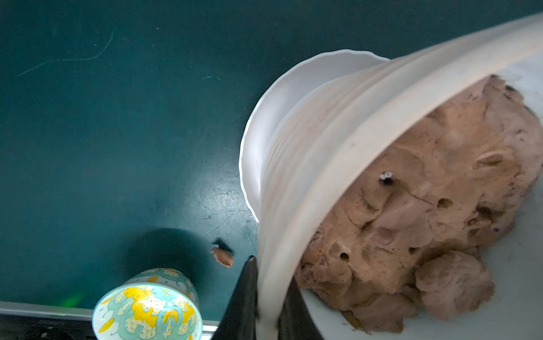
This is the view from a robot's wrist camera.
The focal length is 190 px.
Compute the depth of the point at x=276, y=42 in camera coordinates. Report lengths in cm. 19.1 centimeters
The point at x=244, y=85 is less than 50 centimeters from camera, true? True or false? true
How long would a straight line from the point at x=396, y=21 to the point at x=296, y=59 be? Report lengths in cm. 10.6 centimeters
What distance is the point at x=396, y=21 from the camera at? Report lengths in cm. 19.1 centimeters
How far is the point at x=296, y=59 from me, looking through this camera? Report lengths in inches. 7.7 inches
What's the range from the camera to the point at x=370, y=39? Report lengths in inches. 7.6 inches
